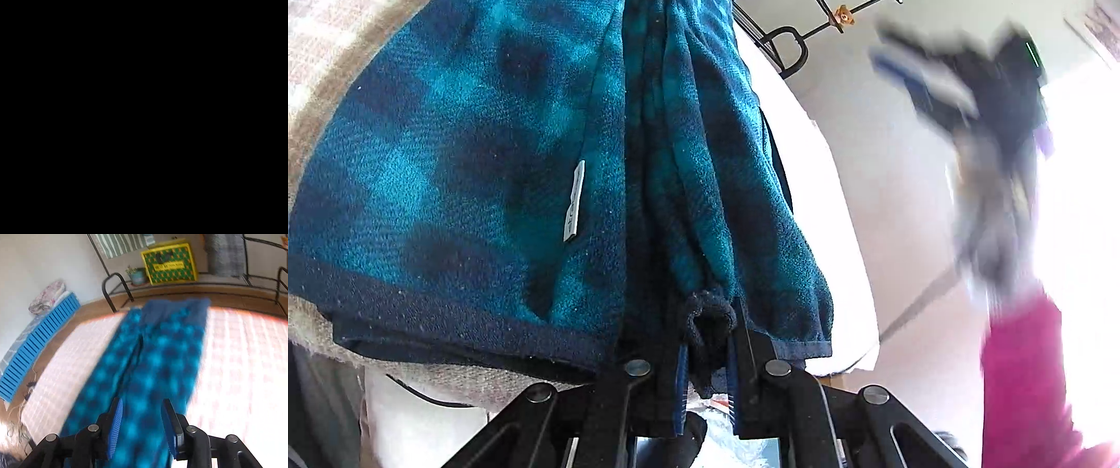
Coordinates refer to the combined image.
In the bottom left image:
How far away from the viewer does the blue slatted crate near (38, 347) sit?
I'd estimate 148.4 centimetres.

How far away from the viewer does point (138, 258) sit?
I'd estimate 113.7 centimetres.

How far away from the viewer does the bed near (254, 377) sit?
I'd estimate 24.0 centimetres.

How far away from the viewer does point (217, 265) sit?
I'd estimate 57.4 centimetres.

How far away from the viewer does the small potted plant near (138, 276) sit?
I'd estimate 98.9 centimetres.

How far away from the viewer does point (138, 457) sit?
I'd estimate 18.8 centimetres.

